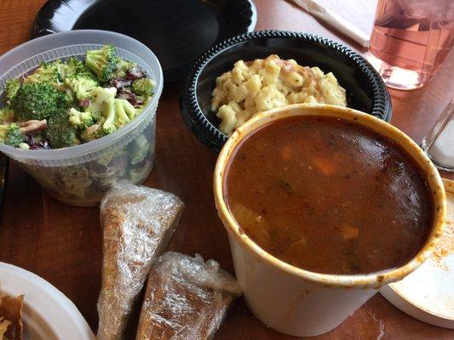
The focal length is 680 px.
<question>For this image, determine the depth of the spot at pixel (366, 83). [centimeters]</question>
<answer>47.4 cm</answer>
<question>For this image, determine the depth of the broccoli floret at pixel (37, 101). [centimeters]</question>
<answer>43.0 cm</answer>
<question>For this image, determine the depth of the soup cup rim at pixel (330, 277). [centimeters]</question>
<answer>32.3 cm</answer>
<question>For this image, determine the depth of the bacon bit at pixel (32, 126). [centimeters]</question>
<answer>42.6 cm</answer>
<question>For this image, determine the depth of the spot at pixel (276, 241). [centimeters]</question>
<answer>34.5 cm</answer>
